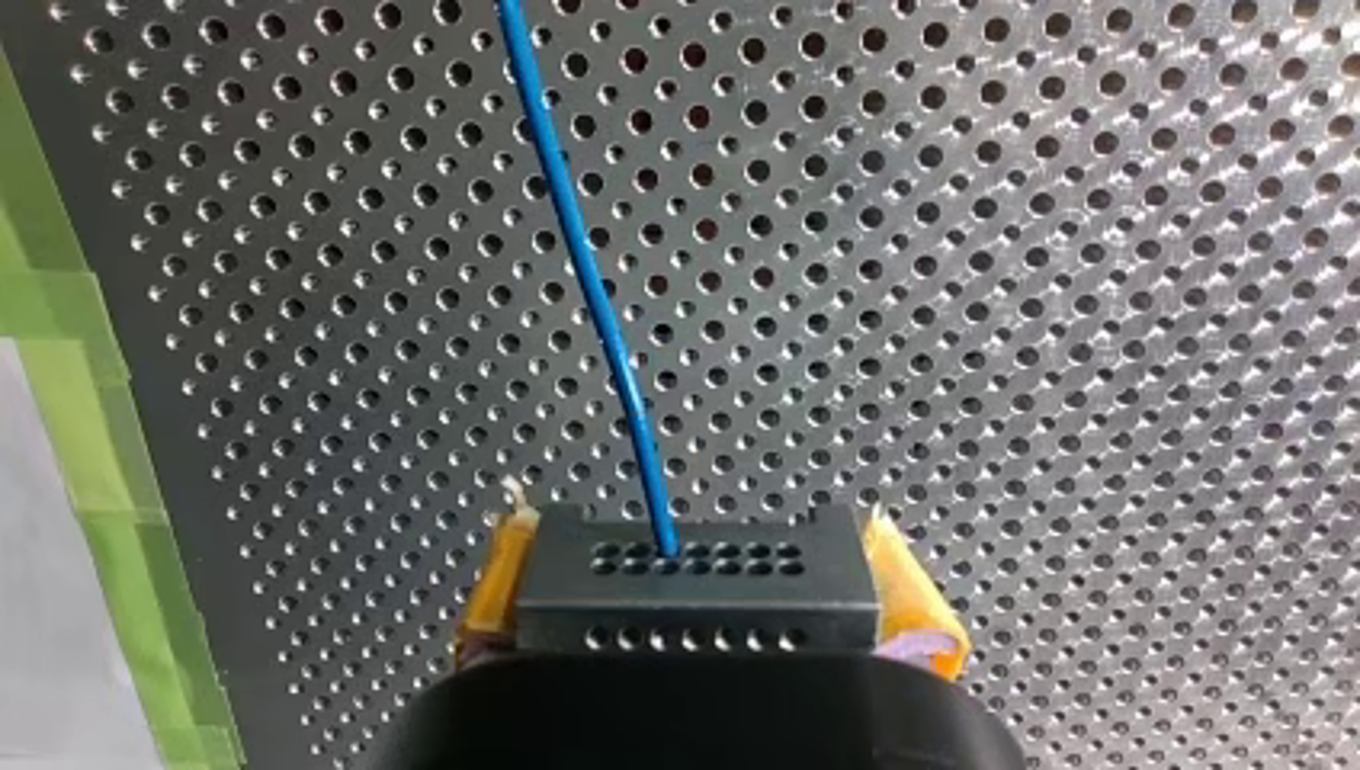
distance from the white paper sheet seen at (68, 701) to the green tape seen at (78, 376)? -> 19.0cm
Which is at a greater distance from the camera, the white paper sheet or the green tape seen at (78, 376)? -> The white paper sheet
